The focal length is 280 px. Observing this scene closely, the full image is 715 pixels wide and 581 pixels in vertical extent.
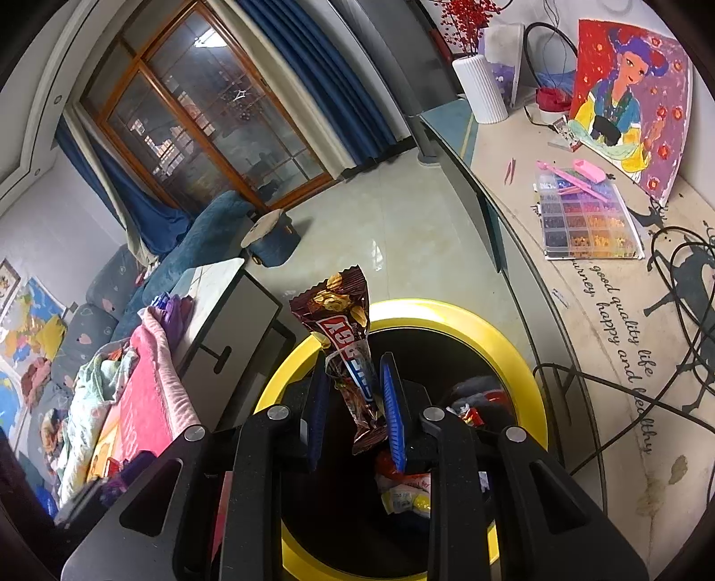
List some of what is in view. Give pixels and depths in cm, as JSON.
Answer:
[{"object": "low TV console", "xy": [559, 313], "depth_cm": 23.6}, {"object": "brown chocolate-bar wrapper", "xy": [346, 335], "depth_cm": 10.8}]

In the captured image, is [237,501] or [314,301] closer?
[237,501]

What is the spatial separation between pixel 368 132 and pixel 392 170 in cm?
31.1

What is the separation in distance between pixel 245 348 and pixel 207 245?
44.38 inches

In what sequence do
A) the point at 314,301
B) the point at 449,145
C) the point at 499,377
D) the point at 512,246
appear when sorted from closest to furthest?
1. the point at 314,301
2. the point at 499,377
3. the point at 512,246
4. the point at 449,145

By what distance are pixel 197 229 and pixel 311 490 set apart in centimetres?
198.7

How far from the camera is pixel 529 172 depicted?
0.383m

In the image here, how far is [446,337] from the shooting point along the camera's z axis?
0.226 metres

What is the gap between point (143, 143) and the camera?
1.801m

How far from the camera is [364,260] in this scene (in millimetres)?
1228

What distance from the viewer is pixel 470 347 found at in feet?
0.668

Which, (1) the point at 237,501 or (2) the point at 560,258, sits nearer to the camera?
(1) the point at 237,501

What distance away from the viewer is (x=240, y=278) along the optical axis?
0.877 metres

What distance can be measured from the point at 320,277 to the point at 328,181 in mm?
1106

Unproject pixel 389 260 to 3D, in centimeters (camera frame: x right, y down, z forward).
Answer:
(14.6, -13.8, 113.7)

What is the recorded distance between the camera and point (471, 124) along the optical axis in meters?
0.618

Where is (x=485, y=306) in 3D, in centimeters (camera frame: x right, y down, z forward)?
(39.7, 3.9, 76.8)

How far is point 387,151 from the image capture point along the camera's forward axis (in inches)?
70.88
